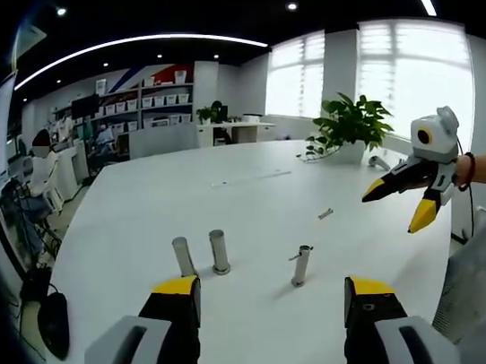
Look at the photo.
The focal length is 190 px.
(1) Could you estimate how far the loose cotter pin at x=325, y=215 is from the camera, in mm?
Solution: 389 mm
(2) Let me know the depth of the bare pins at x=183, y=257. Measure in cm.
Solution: 21.9 cm
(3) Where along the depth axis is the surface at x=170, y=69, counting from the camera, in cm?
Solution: 441.3 cm
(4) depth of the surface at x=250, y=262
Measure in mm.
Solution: 268 mm
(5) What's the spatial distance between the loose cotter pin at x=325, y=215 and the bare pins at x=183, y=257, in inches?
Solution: 12.3 in
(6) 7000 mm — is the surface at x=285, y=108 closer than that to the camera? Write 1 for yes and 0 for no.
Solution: 1
